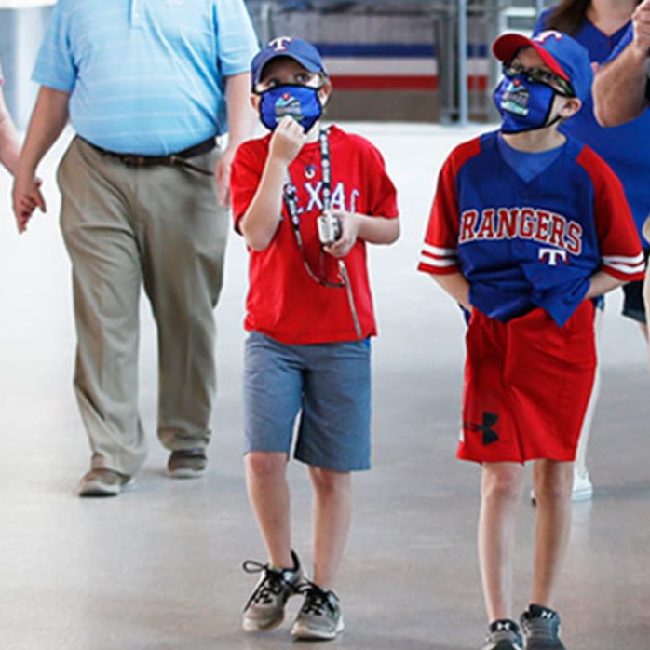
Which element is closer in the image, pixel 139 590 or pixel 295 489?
pixel 139 590

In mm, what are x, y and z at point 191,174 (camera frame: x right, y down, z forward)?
(-397, -447, 10336)

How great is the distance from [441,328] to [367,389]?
711cm

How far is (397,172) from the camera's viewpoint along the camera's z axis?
23.7 meters

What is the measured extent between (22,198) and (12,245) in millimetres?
9335

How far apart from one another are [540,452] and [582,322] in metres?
0.30

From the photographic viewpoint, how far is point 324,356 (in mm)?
7722

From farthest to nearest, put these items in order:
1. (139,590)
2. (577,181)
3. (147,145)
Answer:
(147,145) > (139,590) > (577,181)

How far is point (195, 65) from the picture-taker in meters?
10.2

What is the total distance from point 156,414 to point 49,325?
357 centimetres

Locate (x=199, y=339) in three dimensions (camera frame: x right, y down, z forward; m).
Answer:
(-0.38, 0.04, 10.59)

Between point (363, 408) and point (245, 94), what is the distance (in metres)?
2.62

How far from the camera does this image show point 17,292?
16.5 metres

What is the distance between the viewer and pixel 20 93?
3040 cm

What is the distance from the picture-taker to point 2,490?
10134 millimetres

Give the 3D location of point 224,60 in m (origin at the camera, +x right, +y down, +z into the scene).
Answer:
(-0.30, -0.78, 10.29)

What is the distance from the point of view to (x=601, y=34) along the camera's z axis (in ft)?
31.1

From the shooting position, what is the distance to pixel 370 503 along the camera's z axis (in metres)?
9.94

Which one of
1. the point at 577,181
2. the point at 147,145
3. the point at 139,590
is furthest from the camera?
the point at 147,145

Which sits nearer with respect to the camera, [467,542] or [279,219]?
[279,219]

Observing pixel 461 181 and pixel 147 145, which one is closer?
pixel 461 181

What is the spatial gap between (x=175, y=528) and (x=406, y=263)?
8964mm

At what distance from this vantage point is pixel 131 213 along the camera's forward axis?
1030 centimetres
